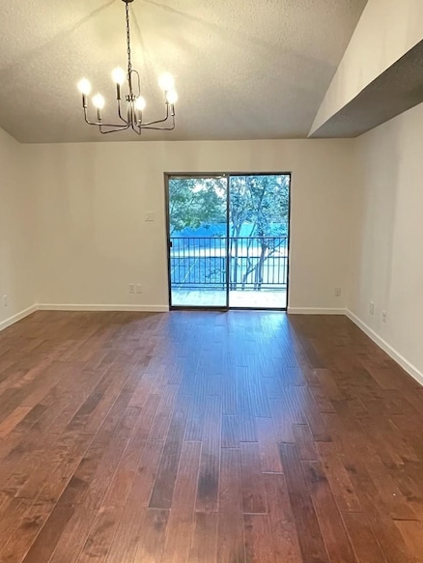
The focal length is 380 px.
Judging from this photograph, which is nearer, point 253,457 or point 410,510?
point 410,510

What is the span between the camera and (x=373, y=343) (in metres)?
4.07

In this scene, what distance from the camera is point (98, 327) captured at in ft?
15.2

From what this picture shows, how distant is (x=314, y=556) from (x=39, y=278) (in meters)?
4.92

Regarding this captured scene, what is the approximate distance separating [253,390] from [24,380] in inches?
76.3

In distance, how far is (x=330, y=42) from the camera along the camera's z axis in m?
3.06

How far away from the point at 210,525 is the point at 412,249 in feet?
8.86

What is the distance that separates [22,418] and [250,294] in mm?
4277

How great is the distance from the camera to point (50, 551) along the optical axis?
1595mm

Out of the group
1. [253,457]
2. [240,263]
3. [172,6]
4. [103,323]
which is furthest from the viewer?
[240,263]

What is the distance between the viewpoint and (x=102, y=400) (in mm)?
2863

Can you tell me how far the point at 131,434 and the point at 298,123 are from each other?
12.6ft

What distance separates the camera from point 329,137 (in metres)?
4.77

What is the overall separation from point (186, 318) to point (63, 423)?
8.62ft

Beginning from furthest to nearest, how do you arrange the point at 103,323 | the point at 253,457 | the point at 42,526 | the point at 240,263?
the point at 240,263
the point at 103,323
the point at 253,457
the point at 42,526

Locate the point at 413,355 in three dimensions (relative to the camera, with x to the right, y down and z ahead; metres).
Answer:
(1.71, 0.63, 3.30)

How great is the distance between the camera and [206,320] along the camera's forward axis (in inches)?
195

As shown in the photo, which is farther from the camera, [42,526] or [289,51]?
[289,51]

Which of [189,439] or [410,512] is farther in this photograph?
[189,439]

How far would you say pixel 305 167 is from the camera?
4.92 metres

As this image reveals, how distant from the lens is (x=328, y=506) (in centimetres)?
186

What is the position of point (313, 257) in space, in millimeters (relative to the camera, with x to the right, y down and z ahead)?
(1344, -327, 5082)

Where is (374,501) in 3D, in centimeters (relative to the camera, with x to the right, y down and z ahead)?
(79, 107, 190)
